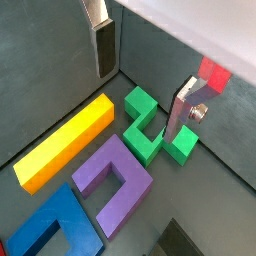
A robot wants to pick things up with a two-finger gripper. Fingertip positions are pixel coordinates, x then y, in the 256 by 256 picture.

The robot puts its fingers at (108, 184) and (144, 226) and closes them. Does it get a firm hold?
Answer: Yes

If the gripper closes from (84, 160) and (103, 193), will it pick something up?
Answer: Yes

